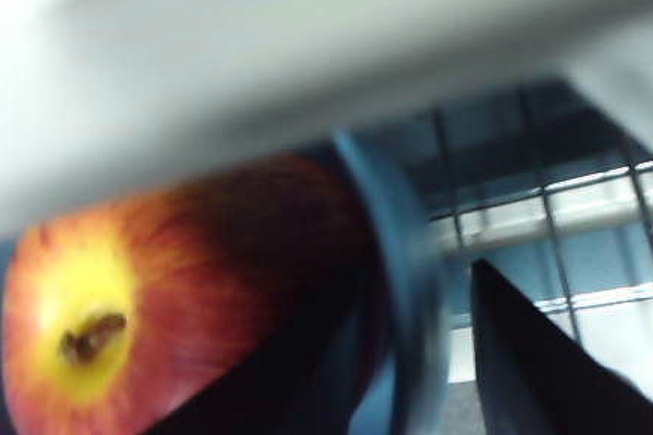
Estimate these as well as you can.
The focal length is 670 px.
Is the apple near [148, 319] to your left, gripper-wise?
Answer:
Yes
